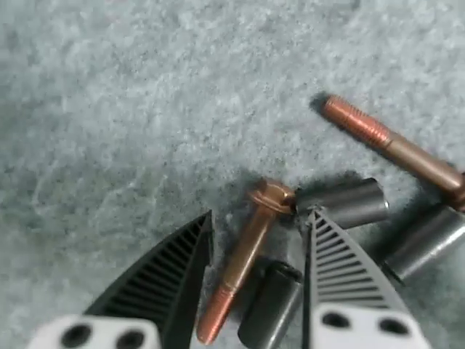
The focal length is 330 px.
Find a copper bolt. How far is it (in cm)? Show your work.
Position in the image: (251, 243)
Edges: (197, 323), (280, 183)
Apparent span = sqrt((280 - 197)^2 + (323 - 183)^2) = 163 px
Actual span: about 6.3 cm
Depth = focal length * actual span / apparent span = 330 * 6.3 / 163 = 12.8 cm
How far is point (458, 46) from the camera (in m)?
0.110
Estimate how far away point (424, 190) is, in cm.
11.7
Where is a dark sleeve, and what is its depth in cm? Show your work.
Position in the image: (270, 306)
Edges: (253, 299), (293, 317)
Apparent span = sqrt((293 - 253)^2 + (317 - 299)^2) = 44 px
Actual span: about 1.5 cm
Depth = focal length * actual span / apparent span = 330 * 1.5 / 44 = 11.2 cm
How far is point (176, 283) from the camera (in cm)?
9.4
